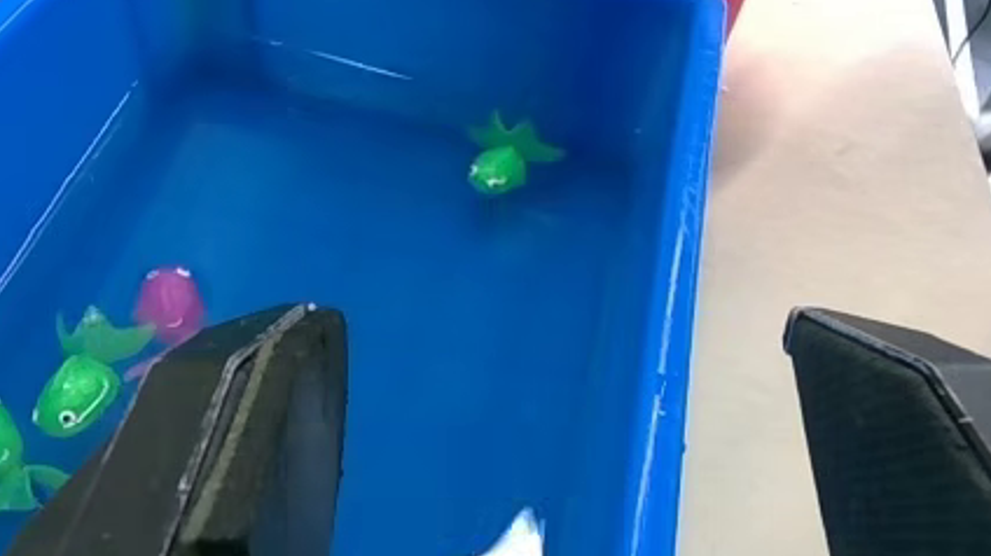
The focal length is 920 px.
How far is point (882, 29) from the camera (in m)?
0.432
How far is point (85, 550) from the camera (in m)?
0.058
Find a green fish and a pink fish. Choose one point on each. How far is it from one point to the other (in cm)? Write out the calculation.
Green fish: at (499, 169), depth: about 28.1 cm
Pink fish: at (171, 309), depth: about 23.4 cm
Difference in the image plane: about 9.5 cm
Depth difference = 28.1 - 23.4 = 4.7 cm
Distance = sqrt(difference in the image plane^2 + depth difference^2) = sqrt(9.5^2 + 4.7^2) = 10.6 cm
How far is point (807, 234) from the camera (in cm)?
32.6
